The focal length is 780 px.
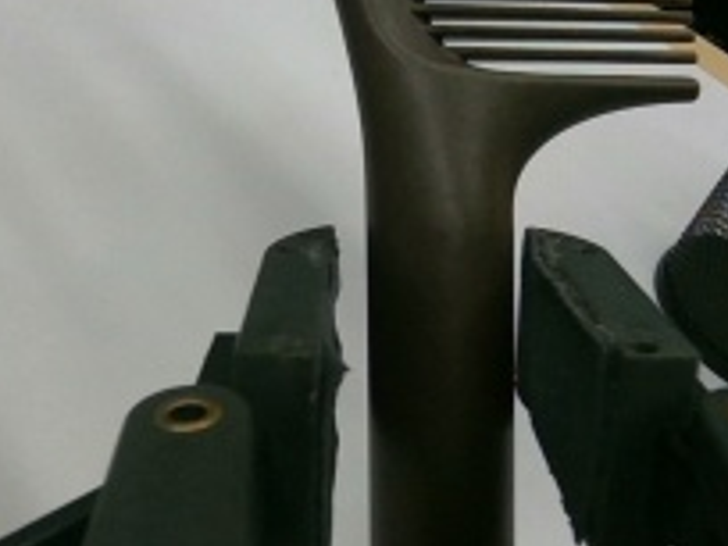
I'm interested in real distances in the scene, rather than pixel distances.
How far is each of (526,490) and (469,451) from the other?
0.141 metres

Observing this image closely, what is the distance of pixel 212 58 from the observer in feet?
1.064

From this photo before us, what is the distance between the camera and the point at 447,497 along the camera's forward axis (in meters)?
0.087

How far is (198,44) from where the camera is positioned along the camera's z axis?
1.079ft

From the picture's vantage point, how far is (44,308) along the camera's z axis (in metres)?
0.217

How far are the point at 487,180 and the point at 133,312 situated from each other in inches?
6.50

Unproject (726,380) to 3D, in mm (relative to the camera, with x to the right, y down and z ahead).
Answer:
(124, 37, 267)

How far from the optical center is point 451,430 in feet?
0.279

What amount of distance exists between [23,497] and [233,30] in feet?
0.761

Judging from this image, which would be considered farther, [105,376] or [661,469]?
[105,376]

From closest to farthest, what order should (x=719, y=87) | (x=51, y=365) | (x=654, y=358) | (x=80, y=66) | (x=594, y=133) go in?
(x=654, y=358) → (x=51, y=365) → (x=80, y=66) → (x=594, y=133) → (x=719, y=87)

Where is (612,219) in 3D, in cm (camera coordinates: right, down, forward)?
(10.2, -2.2, 31.8)

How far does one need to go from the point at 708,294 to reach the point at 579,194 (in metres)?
0.077

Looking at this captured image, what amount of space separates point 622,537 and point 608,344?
19 millimetres

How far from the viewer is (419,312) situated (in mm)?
83

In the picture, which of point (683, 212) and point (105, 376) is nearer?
point (105, 376)

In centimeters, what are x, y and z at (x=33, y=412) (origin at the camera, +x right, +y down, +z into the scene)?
(-8.3, 3.5, 19.5)

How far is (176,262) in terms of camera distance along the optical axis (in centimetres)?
24.1

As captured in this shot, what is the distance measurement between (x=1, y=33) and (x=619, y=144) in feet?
0.888

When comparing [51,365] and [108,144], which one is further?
[108,144]

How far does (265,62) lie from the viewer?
0.334 metres

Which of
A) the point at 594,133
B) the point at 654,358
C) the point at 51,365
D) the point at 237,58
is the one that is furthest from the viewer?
the point at 594,133

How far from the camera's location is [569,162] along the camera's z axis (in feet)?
1.116
